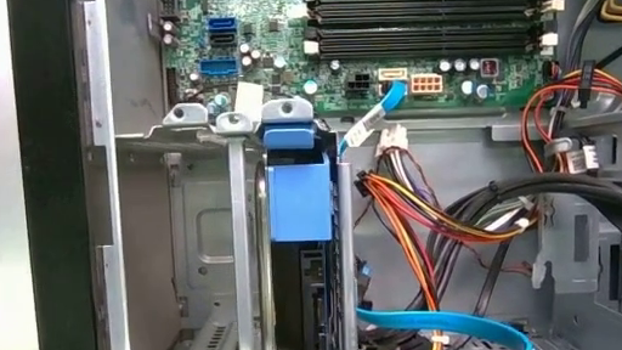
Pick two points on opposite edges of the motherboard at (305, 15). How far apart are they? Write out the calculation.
Real span: about 24.3 cm
Opposite edges: (160, 15), (554, 15)
Span in pixels = 554 - 160 = 394 px
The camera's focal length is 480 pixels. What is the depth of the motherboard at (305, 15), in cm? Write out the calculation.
Depth = focal length * real span / span in pixels = 480 * 24.3 / 394 = 29.6 cm
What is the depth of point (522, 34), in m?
0.302
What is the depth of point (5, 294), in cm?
33.5
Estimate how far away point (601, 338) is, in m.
0.278
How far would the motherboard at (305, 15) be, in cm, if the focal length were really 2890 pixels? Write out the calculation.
Depth = focal length * real span / span in pixels = 2890 * 24.3 / 394 = 178.2 cm
